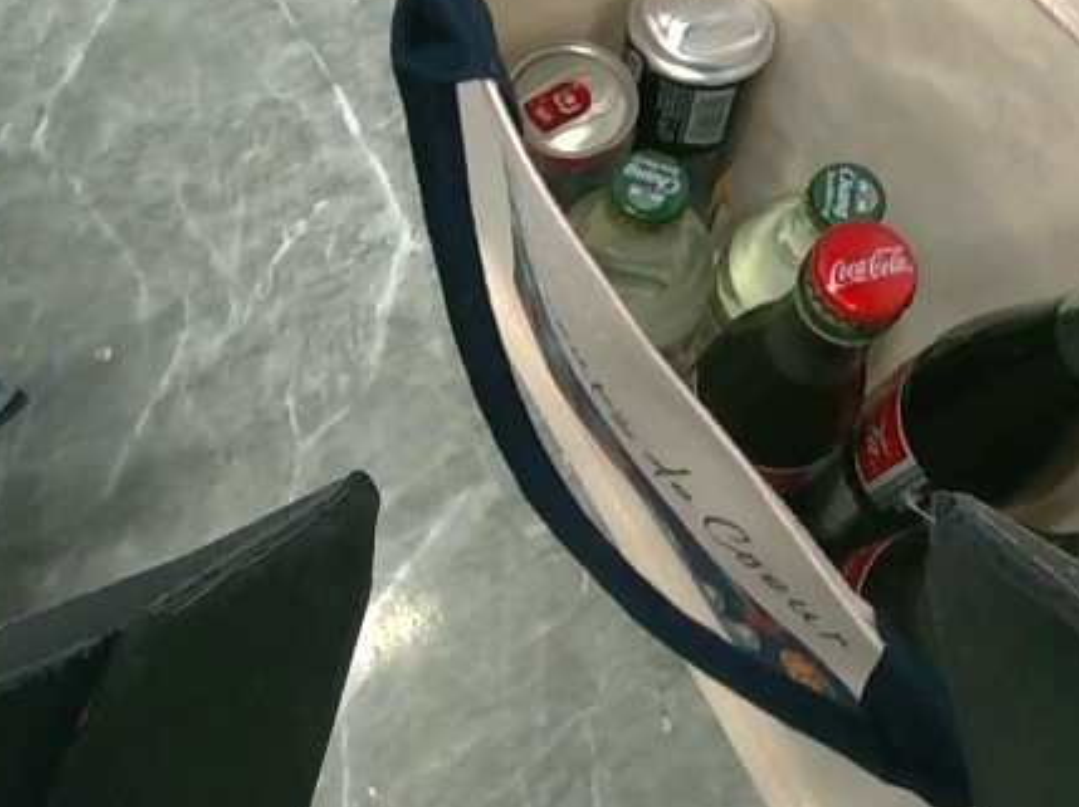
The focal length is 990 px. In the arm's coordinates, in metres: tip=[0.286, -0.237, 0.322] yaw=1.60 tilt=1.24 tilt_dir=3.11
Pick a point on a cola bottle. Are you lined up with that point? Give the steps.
Cola bottle: at (997, 411)
Where the gripper would land if lowered straight down: (553, 667)
Gap right in the image ~ 0.110 m
Gap up in the image ~ 0.057 m
Image right, in the arm's axes = (cos(yaw), sin(yaw)) = (cos(1.60), sin(1.60)) = (-0.029, 1.000)
Image up, in the arm's axes = (-sin(yaw), cos(yaw)) = (-1.000, -0.029)
Move = gap right * image right + gap up * image up = 0.110 * (-0.029, 1.000) + 0.057 * (-1.000, -0.029) = (-0.060, 0.108) m
Goal = tip + move = (0.286, -0.237) + (-0.060, 0.108) = (0.226, -0.129) m
Length of the move = sqrt((-0.060)**2 + 0.108**2) = 0.124 m
Lined up (within 0.02 m)? 0.124 >= 0.02, so no
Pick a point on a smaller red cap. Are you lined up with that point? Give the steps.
Smaller red cap: at (861, 265)
Where the gripper would land if lowered straight down: (553, 667)
Gap right in the image ~ 0.057 m
Gap up in the image ~ 0.076 m
Image right, in the arm's axes = (cos(yaw), sin(yaw)) = (cos(1.60), sin(1.60)) = (-0.029, 1.000)
Image up, in the arm's axes = (-sin(yaw), cos(yaw)) = (-1.000, -0.029)
Move = gap right * image right + gap up * image up = 0.057 * (-0.029, 1.000) + 0.076 * (-1.000, -0.029) = (-0.078, 0.055) m
Goal = tip + move = (0.286, -0.237) + (-0.078, 0.055) = (0.208, -0.182) m
Length of the move = sqrt((-0.078)**2 + 0.055**2) = 0.095 m
Lined up (within 0.02 m)? 0.095 >= 0.02, so no
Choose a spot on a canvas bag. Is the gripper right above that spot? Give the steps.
Canvas bag: at (979, 46)
Where the gripper would land if lowered straight down: (553, 667)
Gap right in the image ~ 0.115 m
Gap up in the image ~ 0.182 m
Image right, in the arm's axes = (cos(yaw), sin(yaw)) = (cos(1.60), sin(1.60)) = (-0.029, 1.000)
Image up, in the arm's axes = (-sin(yaw), cos(yaw)) = (-1.000, -0.029)
Move = gap right * image right + gap up * image up = 0.115 * (-0.029, 1.000) + 0.182 * (-1.000, -0.029) = (-0.185, 0.110) m
Goal = tip + move = (0.286, -0.237) + (-0.185, 0.110) = (0.101, -0.127) m
Length of the move = sqrt((-0.185)**2 + 0.110**2) = 0.215 m
Lined up (within 0.02 m)? 0.215 >= 0.02, so no
